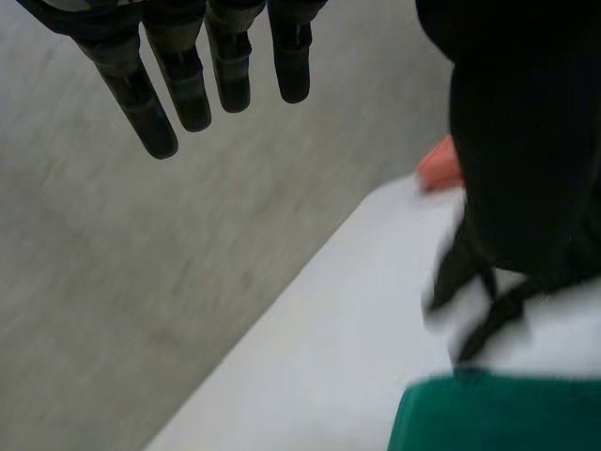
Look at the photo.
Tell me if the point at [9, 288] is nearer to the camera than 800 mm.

Yes.

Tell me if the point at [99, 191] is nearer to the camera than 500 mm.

No.

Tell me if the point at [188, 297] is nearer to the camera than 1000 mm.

Yes.

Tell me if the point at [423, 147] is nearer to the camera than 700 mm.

No.

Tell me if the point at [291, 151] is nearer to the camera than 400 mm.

No.

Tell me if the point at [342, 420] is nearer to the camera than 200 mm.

No.

